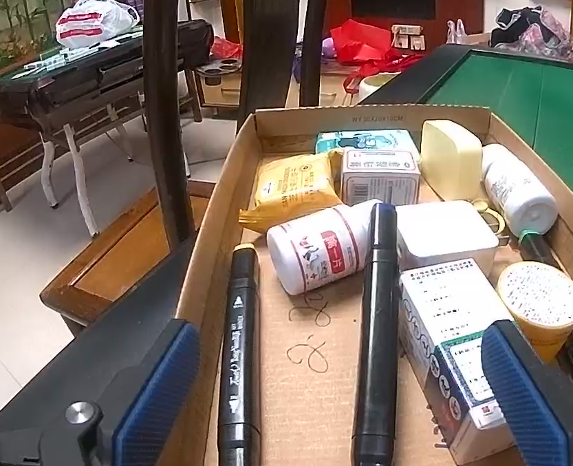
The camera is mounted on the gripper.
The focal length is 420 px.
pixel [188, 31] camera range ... 1.634 m
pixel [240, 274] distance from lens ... 0.216 m
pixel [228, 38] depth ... 2.779 m
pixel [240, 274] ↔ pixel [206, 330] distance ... 0.038 m
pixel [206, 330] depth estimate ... 0.189 m
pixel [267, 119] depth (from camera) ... 0.338 m
